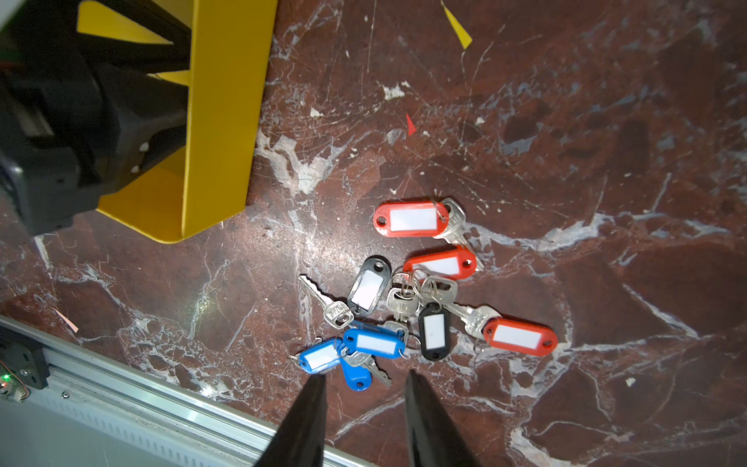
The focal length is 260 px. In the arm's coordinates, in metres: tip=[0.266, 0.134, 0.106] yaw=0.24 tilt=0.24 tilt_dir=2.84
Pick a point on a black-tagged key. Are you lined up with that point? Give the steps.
Black-tagged key: pixel (434, 316)
Going straight down, the gripper lands at: (395, 260)
Offset right in the image ~ 0.031 m
Offset up in the image ~ -0.037 m
Image right, in the arm's axes = (cos(yaw), sin(yaw)) = (cos(0.24), sin(0.24)) = (0.971, 0.238)
Image up, in the arm's axes = (-sin(yaw), cos(yaw)) = (-0.238, 0.971)
Move = offset right * image right + offset up * image up = 0.031 * (0.971, 0.238) + (-0.037) * (-0.238, 0.971) = (0.039, -0.029) m
Goal = tip + move = (0.266, 0.134) + (0.039, -0.029) = (0.305, 0.105) m
Length of the move = sqrt(0.039**2 + (-0.029)**2) = 0.049 m
Lined up (within 0.02 m)? 0.049 >= 0.02, so no
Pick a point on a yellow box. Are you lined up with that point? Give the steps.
Yellow box: pixel (190, 192)
Going straight down, the gripper lands at: (395, 260)
Offset right in the image ~ -0.101 m
Offset up in the image ~ 0.053 m
Image right, in the arm's axes = (cos(yaw), sin(yaw)) = (cos(0.24), sin(0.24)) = (0.971, 0.238)
Image up, in the arm's axes = (-sin(yaw), cos(yaw)) = (-0.238, 0.971)
Move = offset right * image right + offset up * image up = -0.101 * (0.971, 0.238) + 0.053 * (-0.238, 0.971) = (-0.111, 0.027) m
Goal = tip + move = (0.266, 0.134) + (-0.111, 0.027) = (0.155, 0.161) m
Length of the move = sqrt((-0.111)**2 + 0.027**2) = 0.114 m
Lined up (within 0.02 m)? 0.114 >= 0.02, so no
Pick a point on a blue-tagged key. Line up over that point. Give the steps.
Blue-tagged key: pixel (317, 359)
Going straight down, the gripper lands at: (395, 260)
Offset right in the image ~ -0.063 m
Offset up in the image ~ -0.093 m
Image right, in the arm's axes = (cos(yaw), sin(yaw)) = (cos(0.24), sin(0.24)) = (0.971, 0.238)
Image up, in the arm's axes = (-sin(yaw), cos(yaw)) = (-0.238, 0.971)
Move = offset right * image right + offset up * image up = -0.063 * (0.971, 0.238) + (-0.093) * (-0.238, 0.971) = (-0.039, -0.105) m
Goal = tip + move = (0.266, 0.134) + (-0.039, -0.105) = (0.227, 0.029) m
Length of the move = sqrt((-0.039)**2 + (-0.105)**2) = 0.112 m
Lined up to begin with (within 0.02 m)? 0.112 >= 0.02, so no
